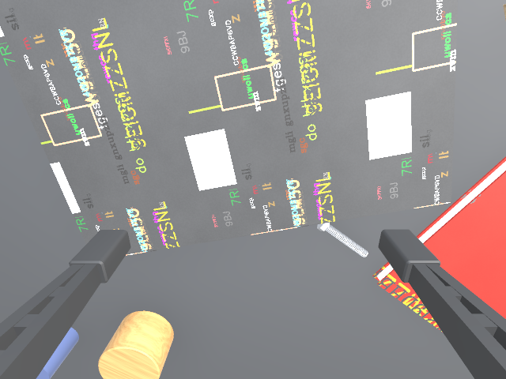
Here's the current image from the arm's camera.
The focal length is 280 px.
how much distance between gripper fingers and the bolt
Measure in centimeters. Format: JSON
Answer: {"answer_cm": 9.5}
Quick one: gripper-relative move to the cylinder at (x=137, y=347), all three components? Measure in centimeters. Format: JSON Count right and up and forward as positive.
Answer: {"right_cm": -7.3, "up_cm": -10.7, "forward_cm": 3.9}
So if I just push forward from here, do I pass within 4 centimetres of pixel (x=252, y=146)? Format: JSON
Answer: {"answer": true}
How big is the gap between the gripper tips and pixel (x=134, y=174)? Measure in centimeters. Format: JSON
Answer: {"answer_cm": 8.3}
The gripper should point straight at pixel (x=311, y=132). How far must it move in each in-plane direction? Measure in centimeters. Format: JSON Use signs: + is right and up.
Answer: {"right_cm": 2.8, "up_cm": 2.6}
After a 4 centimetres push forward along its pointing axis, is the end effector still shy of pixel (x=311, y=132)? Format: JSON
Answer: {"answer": true}
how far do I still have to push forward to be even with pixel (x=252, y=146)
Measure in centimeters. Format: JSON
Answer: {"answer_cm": 5.4}
